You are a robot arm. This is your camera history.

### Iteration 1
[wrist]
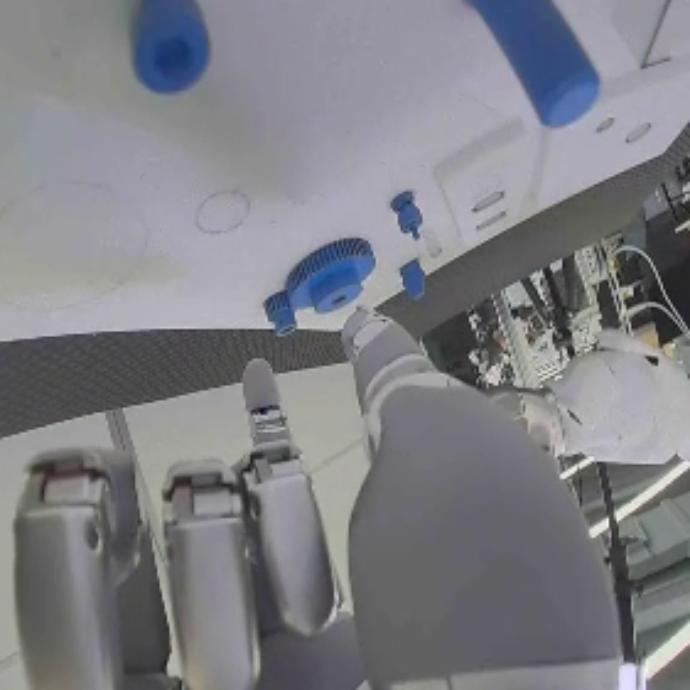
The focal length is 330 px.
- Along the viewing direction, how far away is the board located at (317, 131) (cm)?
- 11.7 centimetres

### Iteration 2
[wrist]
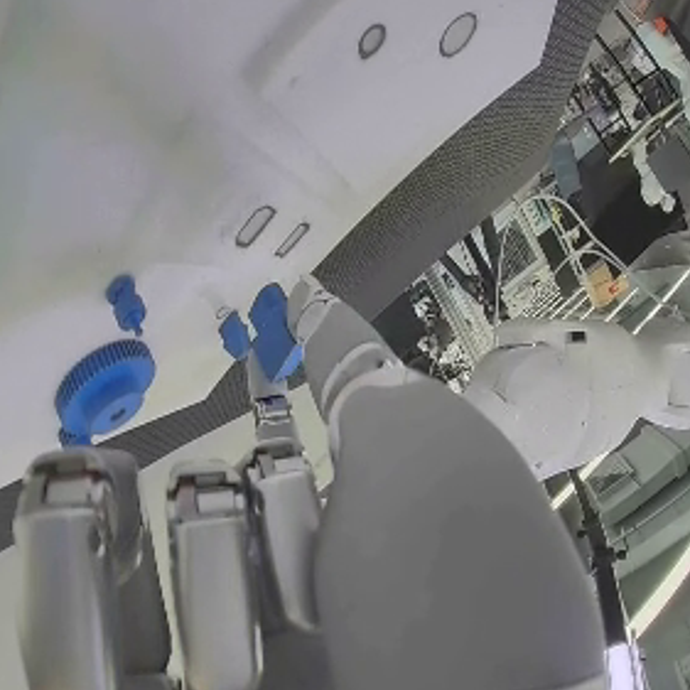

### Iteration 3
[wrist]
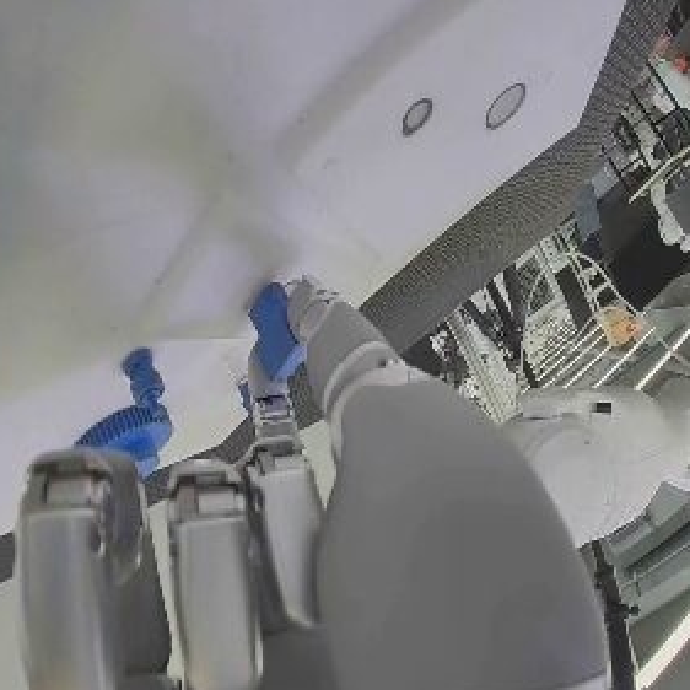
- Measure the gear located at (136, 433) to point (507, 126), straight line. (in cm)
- 21.8 centimetres
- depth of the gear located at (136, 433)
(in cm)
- 14.8 centimetres
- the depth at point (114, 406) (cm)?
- 13.6 centimetres

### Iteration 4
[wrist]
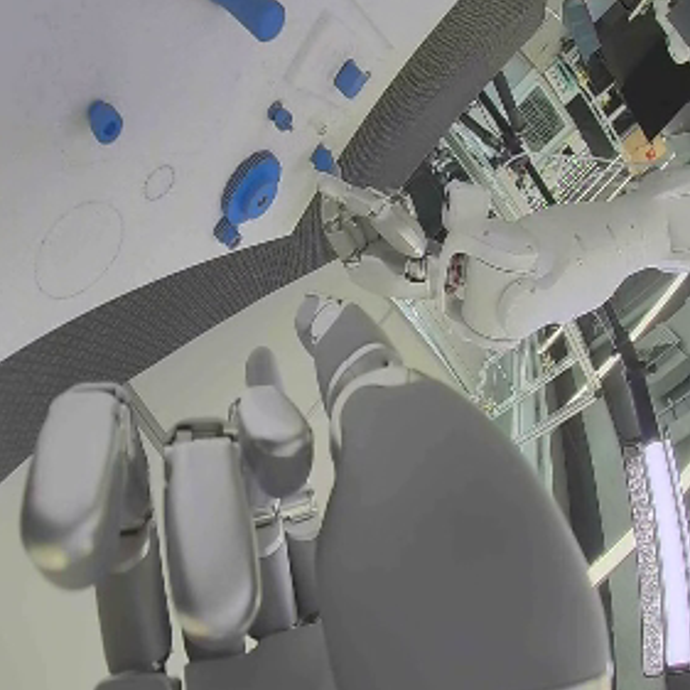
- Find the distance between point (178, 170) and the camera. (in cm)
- 20.9 centimetres
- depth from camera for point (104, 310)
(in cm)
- 23.5 centimetres
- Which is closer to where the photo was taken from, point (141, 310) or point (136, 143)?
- point (136, 143)

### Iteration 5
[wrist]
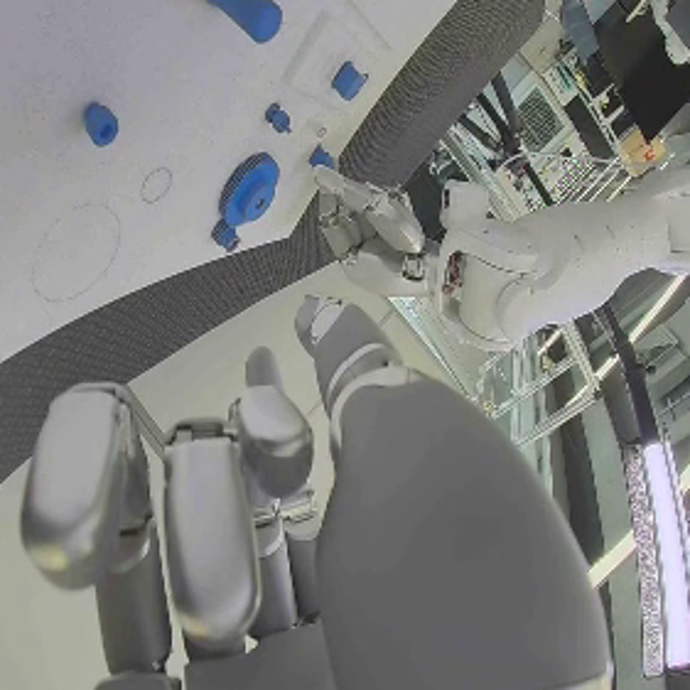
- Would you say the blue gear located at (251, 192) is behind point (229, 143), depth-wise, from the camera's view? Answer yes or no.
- yes

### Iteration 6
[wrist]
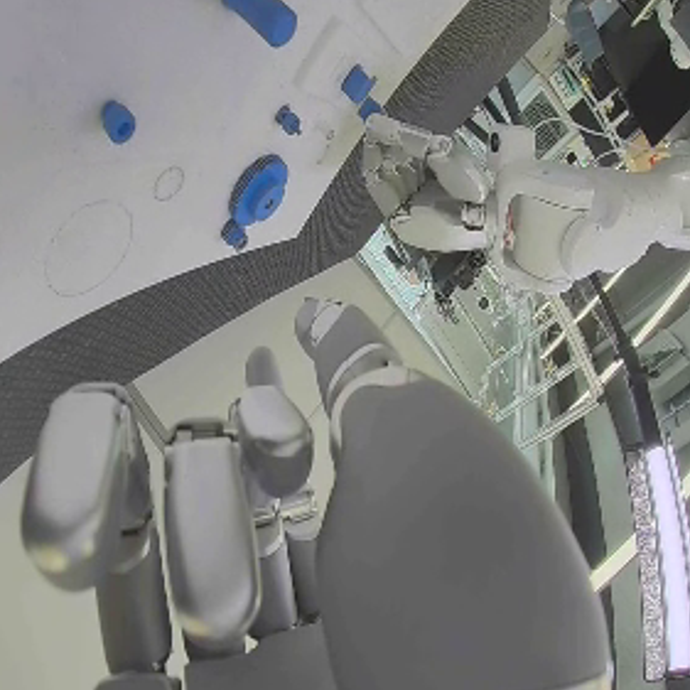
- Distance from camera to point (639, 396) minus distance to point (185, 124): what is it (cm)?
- 37.6 centimetres
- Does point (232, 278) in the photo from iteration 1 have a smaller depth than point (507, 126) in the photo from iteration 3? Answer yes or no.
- no
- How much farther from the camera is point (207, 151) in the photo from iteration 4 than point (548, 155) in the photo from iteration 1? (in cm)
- 4.0 centimetres
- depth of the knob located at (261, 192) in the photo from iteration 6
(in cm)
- 28.1 centimetres
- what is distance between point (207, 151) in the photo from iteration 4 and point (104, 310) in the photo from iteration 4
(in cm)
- 13.1 centimetres
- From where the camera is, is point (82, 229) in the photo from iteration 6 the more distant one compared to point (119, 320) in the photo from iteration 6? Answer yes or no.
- no
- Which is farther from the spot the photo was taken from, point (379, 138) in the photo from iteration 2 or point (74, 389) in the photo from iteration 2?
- point (379, 138) in the photo from iteration 2
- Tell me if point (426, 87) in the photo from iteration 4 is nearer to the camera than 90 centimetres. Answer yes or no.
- yes
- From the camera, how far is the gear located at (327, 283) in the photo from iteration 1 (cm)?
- 20.8 centimetres
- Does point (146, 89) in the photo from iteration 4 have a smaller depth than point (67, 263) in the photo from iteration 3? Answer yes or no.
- no
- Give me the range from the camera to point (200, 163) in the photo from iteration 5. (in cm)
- 22.2 centimetres
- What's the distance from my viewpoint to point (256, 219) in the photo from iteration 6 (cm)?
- 30.2 centimetres
